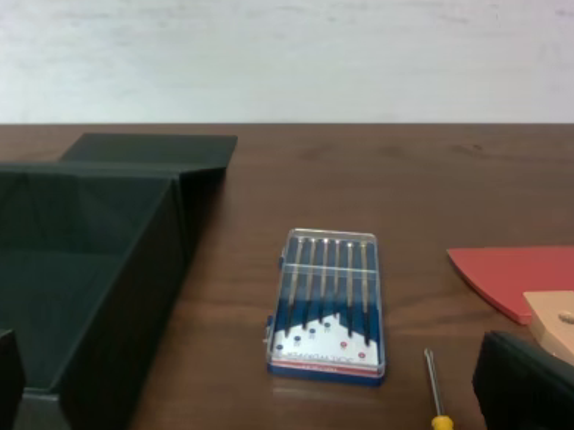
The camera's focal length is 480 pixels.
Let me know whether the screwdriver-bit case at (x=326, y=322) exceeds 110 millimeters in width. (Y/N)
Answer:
N.
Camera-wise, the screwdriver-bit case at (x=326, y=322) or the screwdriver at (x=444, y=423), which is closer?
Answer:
The screwdriver.
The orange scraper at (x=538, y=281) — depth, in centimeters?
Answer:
Roughly 32.8 centimeters.
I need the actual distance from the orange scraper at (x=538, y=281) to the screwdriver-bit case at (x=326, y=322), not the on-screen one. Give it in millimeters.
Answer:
Roughly 152 millimeters.
